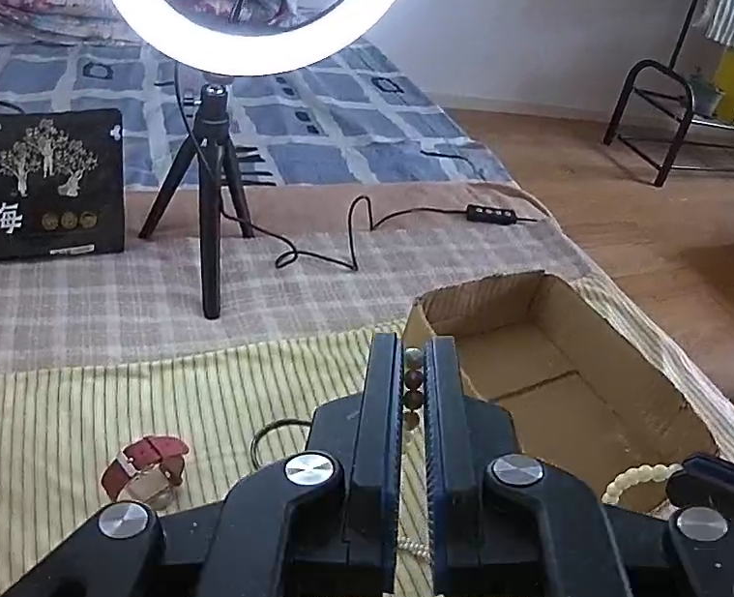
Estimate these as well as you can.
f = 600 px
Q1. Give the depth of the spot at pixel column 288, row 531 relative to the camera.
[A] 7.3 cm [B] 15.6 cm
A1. A

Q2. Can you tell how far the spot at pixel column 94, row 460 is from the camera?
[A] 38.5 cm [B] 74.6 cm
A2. A

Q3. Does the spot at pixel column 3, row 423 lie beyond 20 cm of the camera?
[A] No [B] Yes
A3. B

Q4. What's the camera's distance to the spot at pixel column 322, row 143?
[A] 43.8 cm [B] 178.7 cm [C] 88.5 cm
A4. C

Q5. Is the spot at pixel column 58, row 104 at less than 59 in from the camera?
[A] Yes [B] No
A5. A

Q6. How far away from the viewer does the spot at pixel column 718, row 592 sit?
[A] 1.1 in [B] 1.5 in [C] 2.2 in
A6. C

